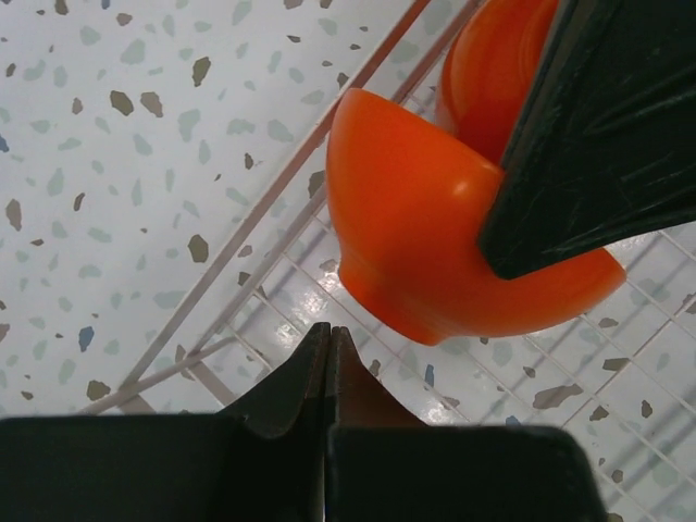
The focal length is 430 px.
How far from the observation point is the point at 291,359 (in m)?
0.110

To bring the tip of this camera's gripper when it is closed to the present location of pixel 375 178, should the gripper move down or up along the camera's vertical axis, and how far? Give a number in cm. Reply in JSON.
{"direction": "up", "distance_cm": 4.7}

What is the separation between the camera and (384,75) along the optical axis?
0.837ft

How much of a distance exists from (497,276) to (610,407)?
204 mm

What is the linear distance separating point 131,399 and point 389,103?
0.534 ft

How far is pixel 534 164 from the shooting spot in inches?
3.36

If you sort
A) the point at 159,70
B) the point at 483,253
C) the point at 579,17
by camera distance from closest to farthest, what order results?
the point at 579,17, the point at 483,253, the point at 159,70

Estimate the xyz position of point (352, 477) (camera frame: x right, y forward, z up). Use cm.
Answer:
(0.0, 3.1, -1.6)

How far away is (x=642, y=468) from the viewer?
247mm

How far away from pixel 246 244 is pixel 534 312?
0.203 m

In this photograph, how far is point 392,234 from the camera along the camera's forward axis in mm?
111

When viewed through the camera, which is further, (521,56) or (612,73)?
(521,56)

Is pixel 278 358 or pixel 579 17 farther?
pixel 278 358

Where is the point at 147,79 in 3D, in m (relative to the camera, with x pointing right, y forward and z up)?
(-0.138, 0.280, 0.123)

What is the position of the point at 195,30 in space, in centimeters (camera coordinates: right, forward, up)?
(-10.4, 27.2, 15.1)

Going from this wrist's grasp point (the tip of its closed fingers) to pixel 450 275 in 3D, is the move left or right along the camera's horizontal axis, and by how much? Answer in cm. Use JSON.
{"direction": "right", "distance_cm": 3.3}

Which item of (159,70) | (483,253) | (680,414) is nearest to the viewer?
(483,253)

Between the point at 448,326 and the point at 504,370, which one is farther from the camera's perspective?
the point at 504,370

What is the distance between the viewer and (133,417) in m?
0.034

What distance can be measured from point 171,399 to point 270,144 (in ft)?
0.615

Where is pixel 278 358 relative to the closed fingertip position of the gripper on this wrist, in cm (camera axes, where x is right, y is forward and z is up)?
(-4.2, 13.0, -3.7)

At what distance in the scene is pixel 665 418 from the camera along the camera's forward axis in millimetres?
243

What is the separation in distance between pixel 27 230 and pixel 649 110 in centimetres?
36.7

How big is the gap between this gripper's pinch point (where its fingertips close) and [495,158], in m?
0.087

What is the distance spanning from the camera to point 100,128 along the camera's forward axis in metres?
0.287

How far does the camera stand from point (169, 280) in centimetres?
28.7

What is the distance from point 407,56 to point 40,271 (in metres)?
0.293
